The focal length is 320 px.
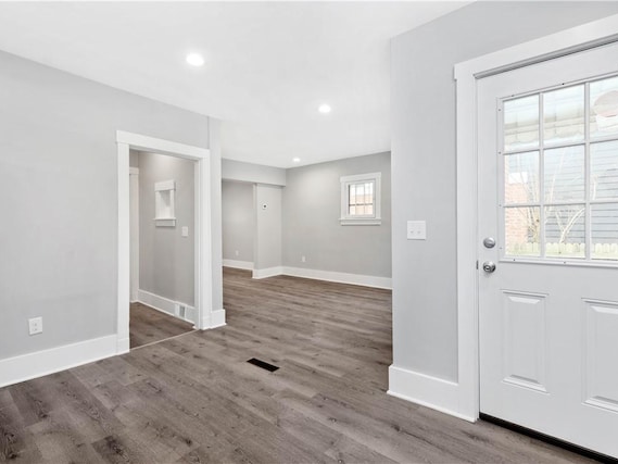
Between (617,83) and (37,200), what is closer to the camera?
(617,83)

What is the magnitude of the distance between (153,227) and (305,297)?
2531 mm

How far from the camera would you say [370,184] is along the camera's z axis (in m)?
6.05

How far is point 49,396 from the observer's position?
2271 mm

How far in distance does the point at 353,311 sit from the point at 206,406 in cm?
261

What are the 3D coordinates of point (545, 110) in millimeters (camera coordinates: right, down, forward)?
(1252, -642, 1637)

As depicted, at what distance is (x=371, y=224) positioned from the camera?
19.7ft

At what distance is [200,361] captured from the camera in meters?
2.80

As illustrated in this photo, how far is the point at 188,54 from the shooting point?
2.42 metres

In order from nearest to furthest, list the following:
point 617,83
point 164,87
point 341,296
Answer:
point 617,83
point 164,87
point 341,296

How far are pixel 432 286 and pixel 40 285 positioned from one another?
2.97 metres

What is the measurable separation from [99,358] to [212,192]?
193 centimetres

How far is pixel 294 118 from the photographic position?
12.8 feet

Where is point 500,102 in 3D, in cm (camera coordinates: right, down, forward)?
(108, -73, 176)

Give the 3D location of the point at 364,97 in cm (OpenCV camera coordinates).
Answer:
(56, -136, 320)

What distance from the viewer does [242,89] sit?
303 centimetres

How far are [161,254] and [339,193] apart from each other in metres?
3.50

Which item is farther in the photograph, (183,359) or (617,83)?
(183,359)

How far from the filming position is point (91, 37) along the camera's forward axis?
7.29ft

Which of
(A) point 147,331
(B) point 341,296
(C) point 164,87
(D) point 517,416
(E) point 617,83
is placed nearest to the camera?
(E) point 617,83

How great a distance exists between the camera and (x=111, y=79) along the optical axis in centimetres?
284

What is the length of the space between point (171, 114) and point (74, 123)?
89 cm
